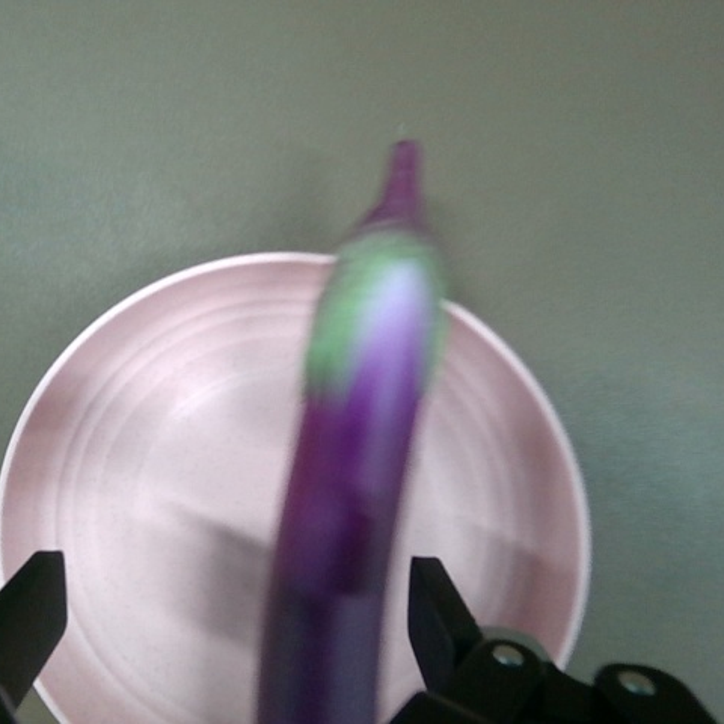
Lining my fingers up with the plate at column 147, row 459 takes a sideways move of 4 cm left.
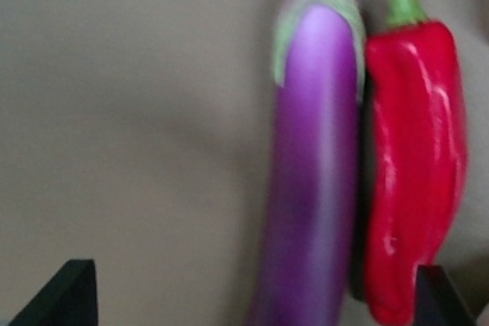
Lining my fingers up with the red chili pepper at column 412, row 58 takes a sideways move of 6 cm right.
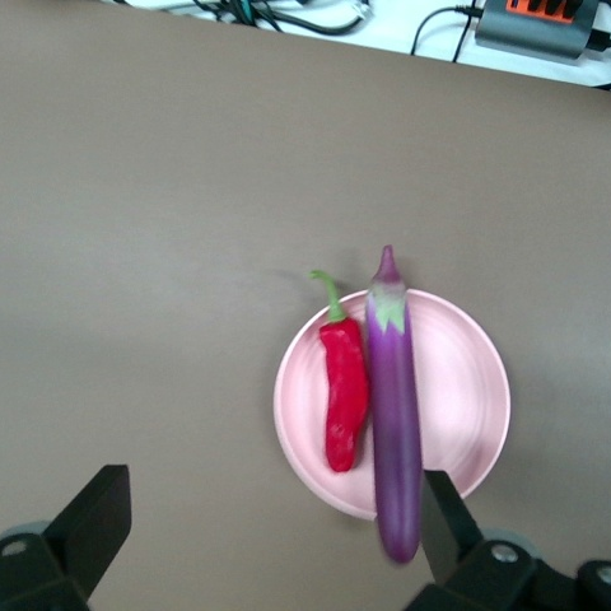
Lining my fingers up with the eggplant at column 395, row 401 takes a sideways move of 8 cm right.
